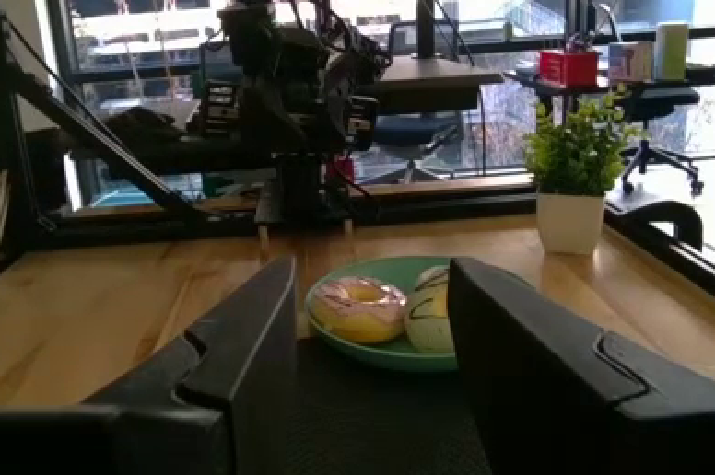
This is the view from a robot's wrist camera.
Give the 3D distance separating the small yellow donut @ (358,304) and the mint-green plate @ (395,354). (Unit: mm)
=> 62
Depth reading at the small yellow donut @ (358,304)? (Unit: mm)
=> 488
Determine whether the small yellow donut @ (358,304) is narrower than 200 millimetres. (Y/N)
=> Y.
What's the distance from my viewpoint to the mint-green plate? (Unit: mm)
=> 436
